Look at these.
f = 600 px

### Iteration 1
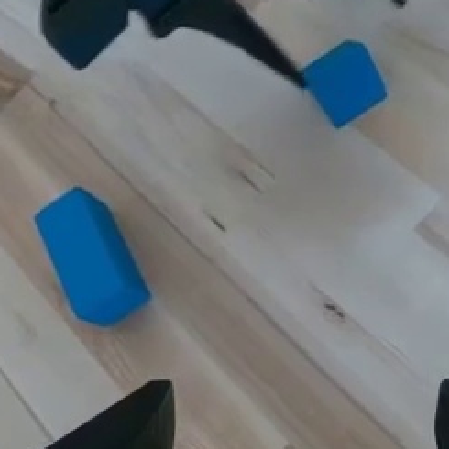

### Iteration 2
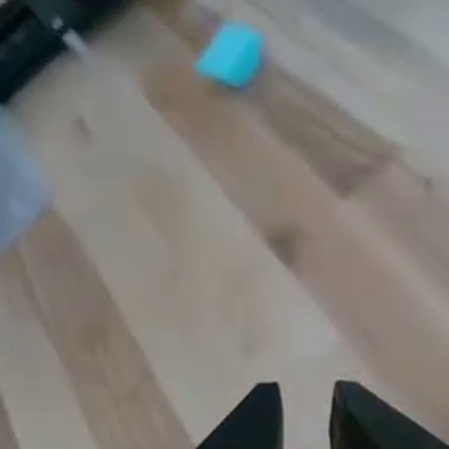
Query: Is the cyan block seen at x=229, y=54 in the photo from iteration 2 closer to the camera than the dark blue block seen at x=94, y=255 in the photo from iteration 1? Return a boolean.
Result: False
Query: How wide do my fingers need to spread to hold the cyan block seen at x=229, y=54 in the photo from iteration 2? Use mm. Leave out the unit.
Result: 35
